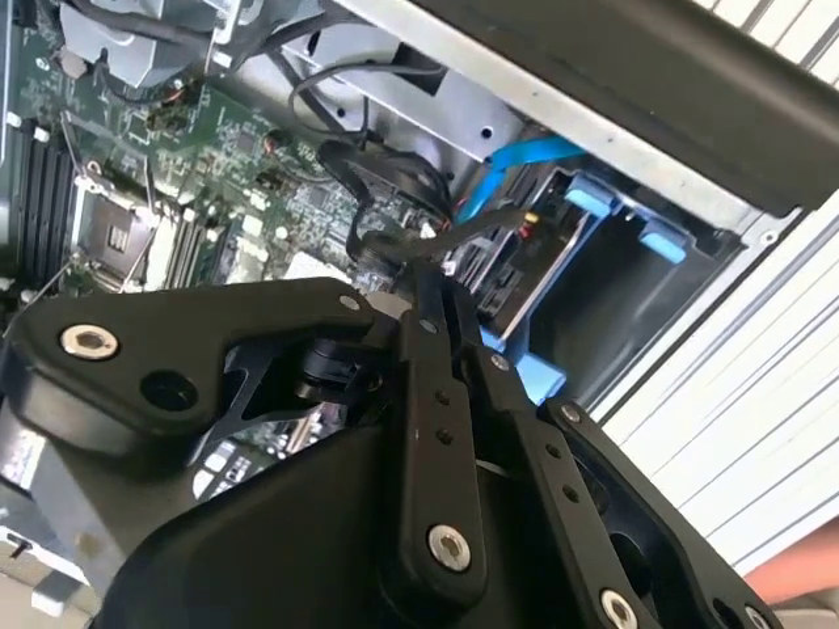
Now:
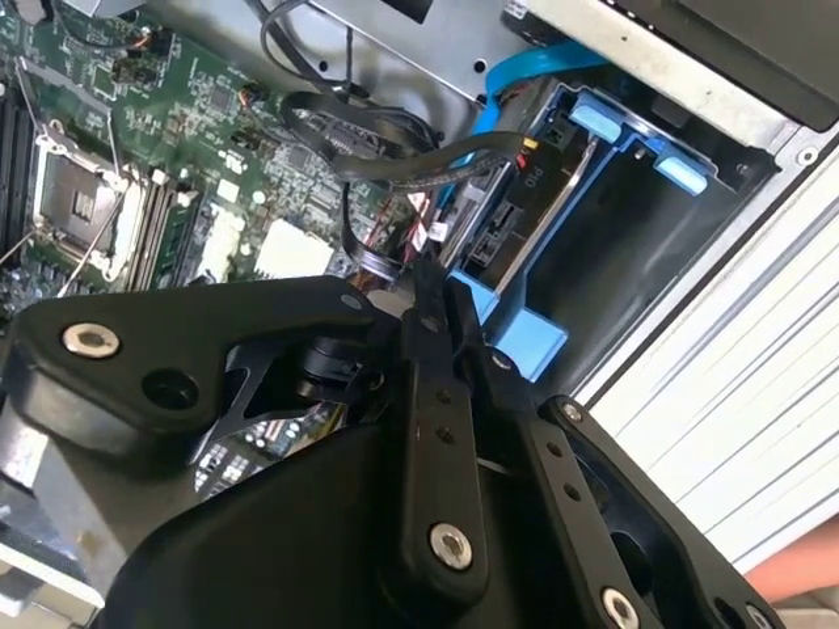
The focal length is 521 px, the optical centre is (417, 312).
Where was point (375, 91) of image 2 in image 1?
[389, 135]
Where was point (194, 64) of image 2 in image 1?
[222, 113]
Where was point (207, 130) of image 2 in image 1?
[233, 171]
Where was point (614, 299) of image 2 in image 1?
[609, 341]
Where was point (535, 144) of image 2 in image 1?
[535, 219]
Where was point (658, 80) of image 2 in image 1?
[641, 173]
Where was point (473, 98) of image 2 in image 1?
[481, 160]
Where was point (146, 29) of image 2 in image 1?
[178, 82]
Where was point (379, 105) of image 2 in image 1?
[394, 150]
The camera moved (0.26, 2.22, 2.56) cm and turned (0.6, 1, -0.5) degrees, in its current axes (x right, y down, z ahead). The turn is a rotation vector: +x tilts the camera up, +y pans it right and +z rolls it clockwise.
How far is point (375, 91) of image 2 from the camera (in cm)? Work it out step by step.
In image 1: (389, 135)
Lens distortion: small
With the camera's turn undone = (389, 135) rotated by (-0.6, -1, 0.5) degrees = (382, 141)
Parallax in y = 141 - 91 = 50 px
Pixels from centre = 141 - 312 = -171 px
Depth = (focal length * move down - pixels from centre * move ahead) / parallax = (521 * 2.22 - (-171) * 2.56) / 50 = (1156.62 - (-437.76)) / 50 = 1594.38 / 50 = 31.9 cm
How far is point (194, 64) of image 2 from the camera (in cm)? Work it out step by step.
In image 1: (222, 113)
Lens distortion: small
With the camera's turn undone = (222, 113) rotated by (-0.6, -1, 0.5) degrees = (214, 116)
Parallax in y = 116 - 64 = 52 px
Pixels from centre = 116 - 312 = -196 px
Depth = (focal length * move down - pixels from centre * move ahead) / parallax = (521 * 2.22 - (-196) * 2.56) / 52 = (1156.62 - (-501.76)) / 52 = 1658.38 / 52 = 31.9 cm
